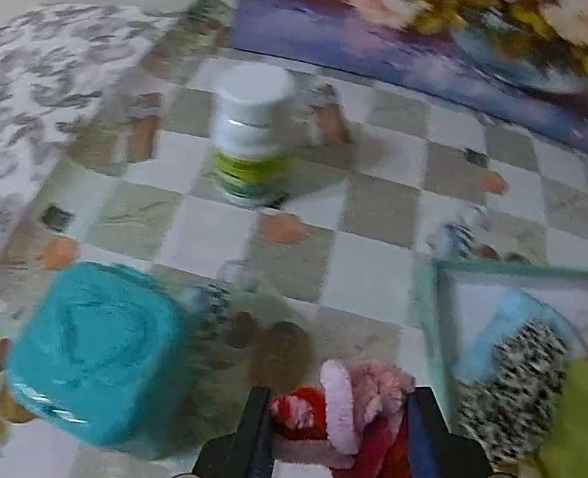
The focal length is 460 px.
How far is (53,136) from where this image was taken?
1.297 ft

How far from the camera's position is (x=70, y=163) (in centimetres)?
35.5

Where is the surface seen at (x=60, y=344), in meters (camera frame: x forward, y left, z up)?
(0.191, 0.110, -0.046)

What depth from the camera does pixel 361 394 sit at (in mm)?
106

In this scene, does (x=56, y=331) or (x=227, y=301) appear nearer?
(x=56, y=331)

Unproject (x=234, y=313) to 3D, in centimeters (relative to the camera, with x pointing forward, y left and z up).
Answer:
(30.6, 4.1, -5.0)

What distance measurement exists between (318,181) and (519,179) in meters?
0.20

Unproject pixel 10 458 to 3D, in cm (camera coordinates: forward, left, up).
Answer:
(22.7, 18.6, -13.3)

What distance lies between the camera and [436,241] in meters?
0.35

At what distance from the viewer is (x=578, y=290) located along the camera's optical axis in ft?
1.08

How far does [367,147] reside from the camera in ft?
1.35

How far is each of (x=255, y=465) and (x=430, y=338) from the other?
22.3cm

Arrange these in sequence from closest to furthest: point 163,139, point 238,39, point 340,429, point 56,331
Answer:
point 340,429 < point 56,331 < point 163,139 < point 238,39

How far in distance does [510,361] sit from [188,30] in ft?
1.56

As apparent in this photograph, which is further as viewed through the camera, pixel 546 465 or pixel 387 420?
pixel 546 465

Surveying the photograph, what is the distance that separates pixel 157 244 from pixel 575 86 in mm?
449

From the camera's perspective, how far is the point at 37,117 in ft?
1.35

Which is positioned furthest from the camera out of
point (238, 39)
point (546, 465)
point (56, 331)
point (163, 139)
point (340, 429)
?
point (238, 39)

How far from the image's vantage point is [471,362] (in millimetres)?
276

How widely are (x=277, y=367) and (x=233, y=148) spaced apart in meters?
0.15

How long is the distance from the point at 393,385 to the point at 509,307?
23.4 cm

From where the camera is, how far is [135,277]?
0.22 meters

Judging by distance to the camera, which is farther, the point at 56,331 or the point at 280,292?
the point at 280,292
